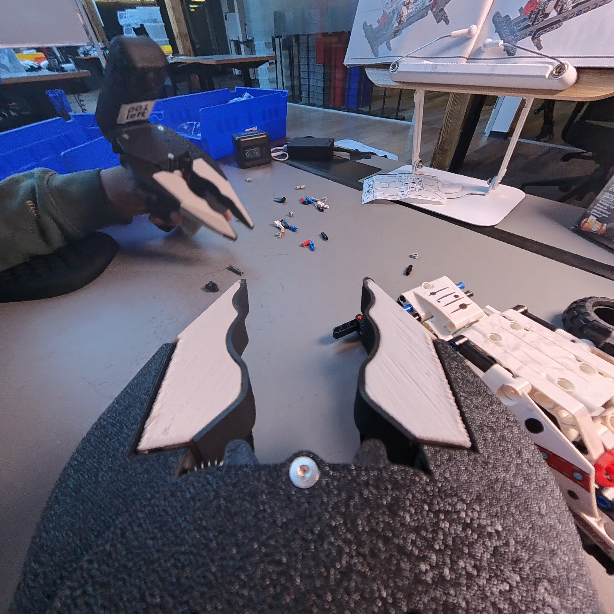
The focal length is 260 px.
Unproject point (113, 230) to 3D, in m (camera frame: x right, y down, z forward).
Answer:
(-0.300, -0.119, 0.400)

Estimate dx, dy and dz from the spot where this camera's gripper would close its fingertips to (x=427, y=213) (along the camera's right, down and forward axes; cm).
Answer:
(18.9, -13.1, 25.0)

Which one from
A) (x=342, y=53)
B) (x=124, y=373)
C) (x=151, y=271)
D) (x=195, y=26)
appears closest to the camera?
(x=124, y=373)

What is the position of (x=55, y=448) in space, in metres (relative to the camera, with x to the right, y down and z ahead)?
(-0.180, 0.101, 0.185)

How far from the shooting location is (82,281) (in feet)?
1.005

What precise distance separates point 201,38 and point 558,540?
7047mm

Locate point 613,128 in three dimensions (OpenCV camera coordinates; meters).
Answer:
(1.721, -1.005, 1.446)

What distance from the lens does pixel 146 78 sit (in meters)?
0.229

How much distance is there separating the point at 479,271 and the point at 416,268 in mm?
70

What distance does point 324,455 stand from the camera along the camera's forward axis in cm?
17.5

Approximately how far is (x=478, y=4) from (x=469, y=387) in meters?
0.458

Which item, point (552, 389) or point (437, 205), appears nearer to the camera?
point (552, 389)

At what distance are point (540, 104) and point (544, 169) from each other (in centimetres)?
119.1

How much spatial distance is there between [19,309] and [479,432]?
0.425 metres

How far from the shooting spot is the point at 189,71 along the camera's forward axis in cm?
291.3

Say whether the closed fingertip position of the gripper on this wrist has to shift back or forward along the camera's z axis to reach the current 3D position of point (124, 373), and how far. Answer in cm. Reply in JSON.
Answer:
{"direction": "forward", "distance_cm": 7.2}

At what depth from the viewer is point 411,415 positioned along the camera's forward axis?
67 mm

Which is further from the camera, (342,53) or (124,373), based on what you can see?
(342,53)

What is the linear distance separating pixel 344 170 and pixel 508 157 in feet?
0.928

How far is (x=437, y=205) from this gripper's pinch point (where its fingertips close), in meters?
0.362

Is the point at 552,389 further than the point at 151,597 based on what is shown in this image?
Yes

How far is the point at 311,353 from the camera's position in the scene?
232 millimetres

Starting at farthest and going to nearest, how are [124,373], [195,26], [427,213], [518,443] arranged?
[195,26] > [427,213] > [124,373] > [518,443]

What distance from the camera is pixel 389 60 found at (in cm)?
36.5

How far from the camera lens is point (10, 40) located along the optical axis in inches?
59.33

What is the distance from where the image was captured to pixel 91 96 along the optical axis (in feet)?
11.661

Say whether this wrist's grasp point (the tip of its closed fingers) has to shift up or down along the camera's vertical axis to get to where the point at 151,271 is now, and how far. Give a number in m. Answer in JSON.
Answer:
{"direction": "up", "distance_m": 0.031}
